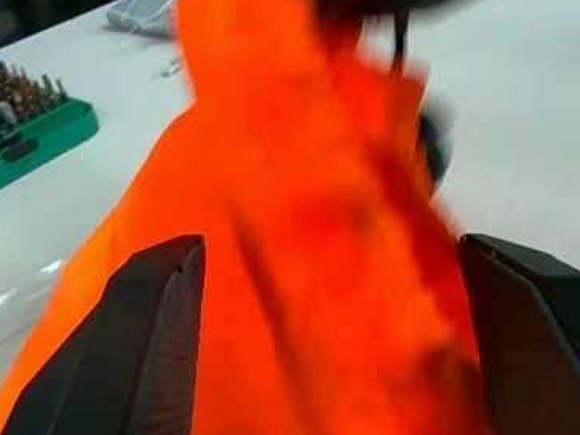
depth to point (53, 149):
35.2 cm
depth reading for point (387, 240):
10.0 cm
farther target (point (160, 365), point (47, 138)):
Point (47, 138)
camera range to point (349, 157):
9.8 cm
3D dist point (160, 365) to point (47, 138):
30.9 cm
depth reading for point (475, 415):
9.2 cm
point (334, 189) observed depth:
9.9 cm
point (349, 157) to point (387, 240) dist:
1.5 cm
